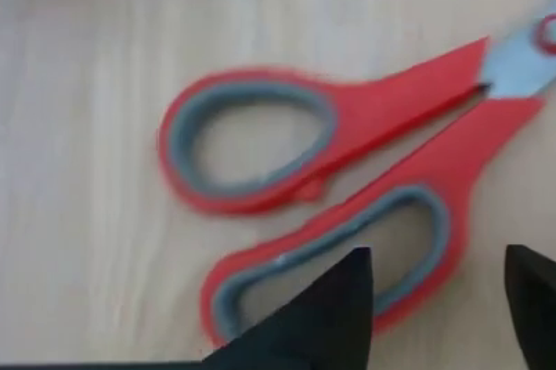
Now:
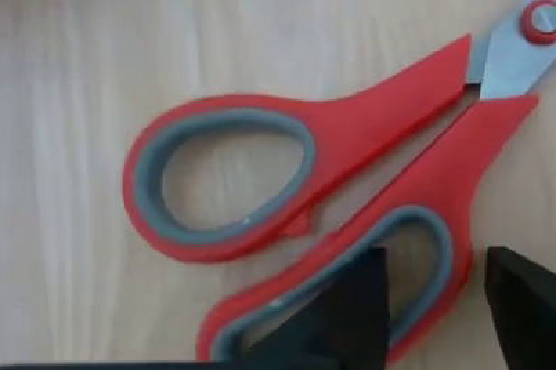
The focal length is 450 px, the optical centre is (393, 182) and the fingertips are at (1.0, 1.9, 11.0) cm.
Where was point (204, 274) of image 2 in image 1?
[220, 224]
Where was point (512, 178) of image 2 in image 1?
[520, 172]
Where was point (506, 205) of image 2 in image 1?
[512, 195]
